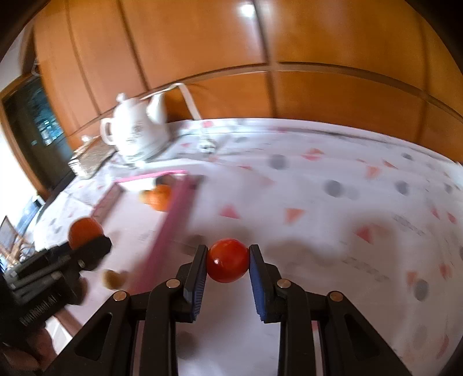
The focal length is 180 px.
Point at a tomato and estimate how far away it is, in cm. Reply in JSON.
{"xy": [228, 264], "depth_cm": 10.6}
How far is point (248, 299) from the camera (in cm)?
15.4
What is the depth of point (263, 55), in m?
0.277
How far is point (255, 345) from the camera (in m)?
0.120
